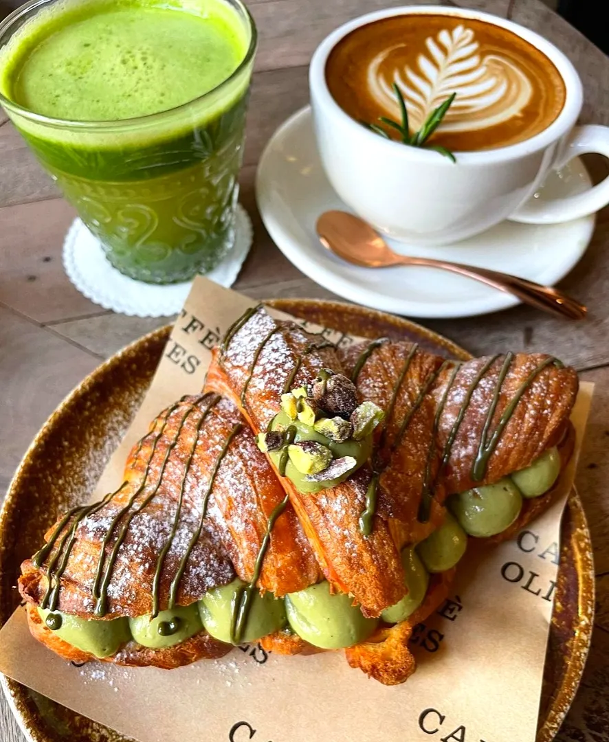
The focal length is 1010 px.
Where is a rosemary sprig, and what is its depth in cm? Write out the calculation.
Location: (405, 128)
Edges: (360, 121), (436, 128)
Size in pixels = sqrt((436 - 360)^2 + (128 - 121)^2) = 76 px
Actual size: about 3.0 cm
Depth = focal length * actual size / size in pixels = 1010 * 3.0 / 76 = 39.9 cm
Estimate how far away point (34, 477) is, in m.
0.370
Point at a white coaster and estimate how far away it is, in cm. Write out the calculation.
Location: (136, 291)
Edges: (67, 277), (240, 268)
Size in pixels = sqrt((240 - 67)^2 + (277 - 268)^2) = 173 px
Actual size: about 7.5 cm
Depth = focal length * actual size / size in pixels = 1010 * 7.5 / 173 = 43.8 cm
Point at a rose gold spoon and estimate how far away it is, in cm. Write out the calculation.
Location: (382, 256)
Edges: (315, 227), (585, 312)
Size in pixels = sqrt((585 - 315)^2 + (312 - 227)^2) = 283 px
Actual size: about 12.3 cm
Depth = focal length * actual size / size in pixels = 1010 * 12.3 / 283 = 43.9 cm
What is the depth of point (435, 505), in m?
0.341
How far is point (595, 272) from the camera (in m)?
0.448
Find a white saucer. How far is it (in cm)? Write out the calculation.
Location: (407, 287)
Edges: (259, 207), (568, 269)
Size in pixels = sqrt((568 - 259)^2 + (269 - 207)^2) = 315 px
Actual size: about 13.7 cm
Depth = focal length * actual size / size in pixels = 1010 * 13.7 / 315 = 43.9 cm
